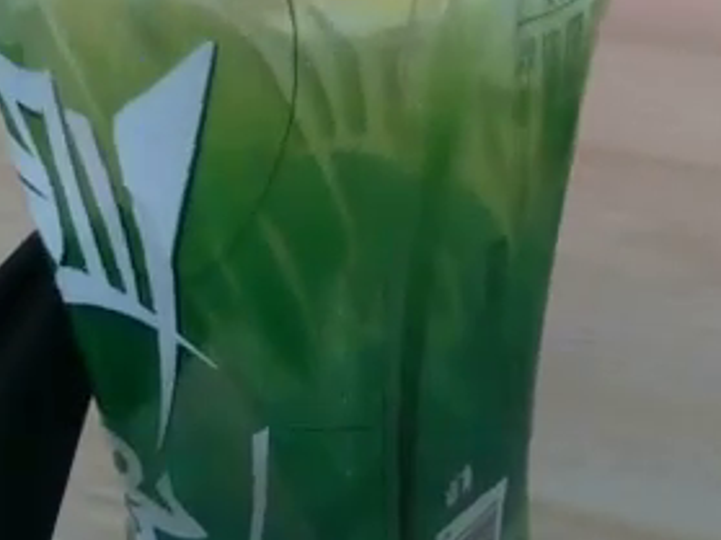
**How far does pixel (714, 295) lie from the point of view of this shot?
(A) 23.3 centimetres (B) 45.5 centimetres (C) 88.8 centimetres**
(A)

**Find the difference in distance from the camera, pixel (691, 213) versus pixel (600, 512).
(A) 7.4 centimetres (B) 3.5 centimetres**
(A)

**Compute the depth of pixel (580, 468) in camera coordinates.
(A) 19.4 centimetres (B) 2.9 centimetres (C) 10.3 centimetres (D) 5.5 centimetres**
(A)

